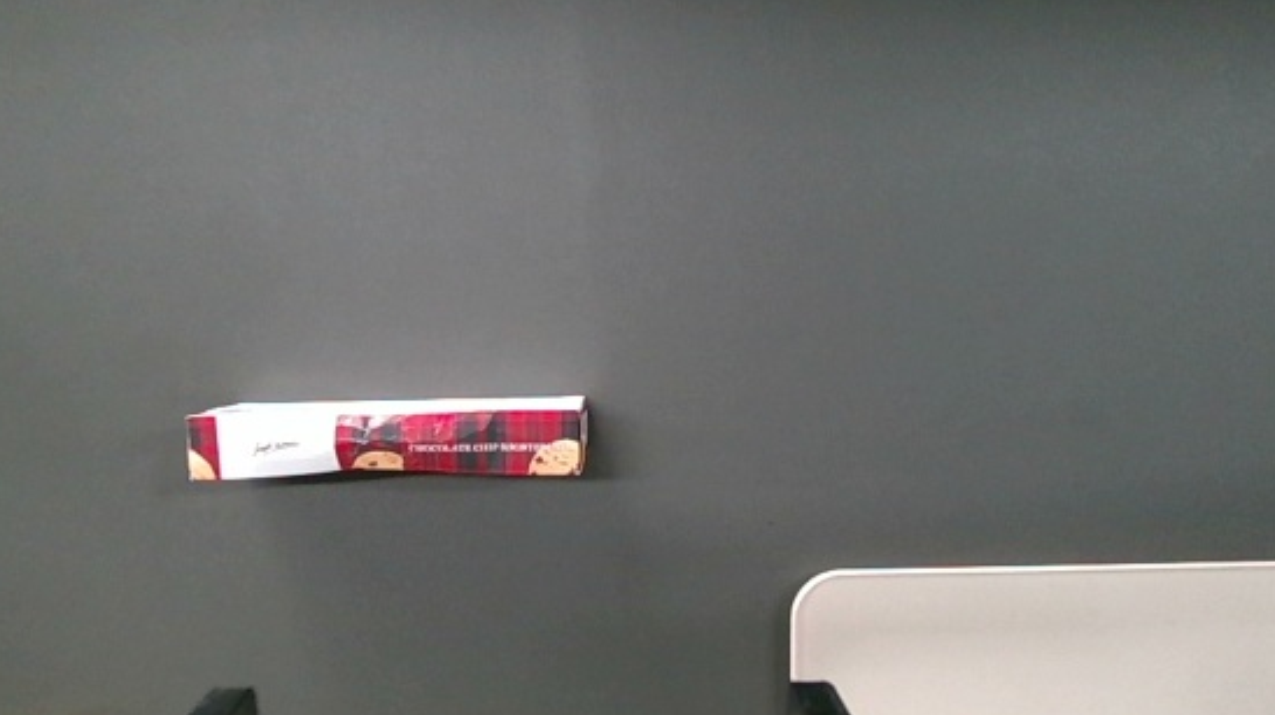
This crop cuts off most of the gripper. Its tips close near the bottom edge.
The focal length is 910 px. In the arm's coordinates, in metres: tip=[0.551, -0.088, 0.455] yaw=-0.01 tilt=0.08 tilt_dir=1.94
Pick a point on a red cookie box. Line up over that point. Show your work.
Red cookie box: at (427, 434)
Spot straight below the gripper: (577, 433)
Error right in the image ≈ -0.086 m
Error up in the image ≈ 0.000 m
Image right, in the arm's axes = (cos(yaw), sin(yaw)) = (cos(-0.01), sin(-0.01)) = (1.000, -0.010)
Image up, in the arm's axes = (-sin(yaw), cos(yaw)) = (0.010, 1.000)
Move = error right · image right + error up · image up = -0.086 · (1.000, -0.010) + 0.000 · (0.010, 1.000) = (-0.086, 0.001) m
New position = tip + move = (0.551, -0.088) + (-0.086, 0.001) = (0.465, -0.087) m
Distance to move = √((-0.086)² + 0.001²) = 0.086 m
Lined up before the move (within 0.02 m)? 0.086 ≥ 0.02, so no
